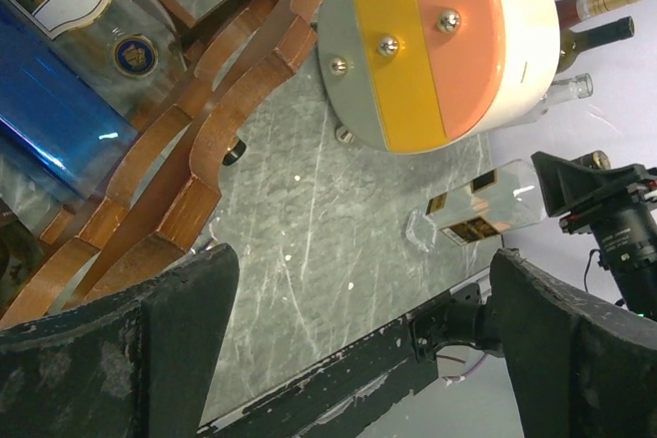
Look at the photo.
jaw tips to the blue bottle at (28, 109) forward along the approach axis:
135mm
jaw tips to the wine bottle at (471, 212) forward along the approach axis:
252mm
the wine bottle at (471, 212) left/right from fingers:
Right: 118mm
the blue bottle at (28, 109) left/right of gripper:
Left
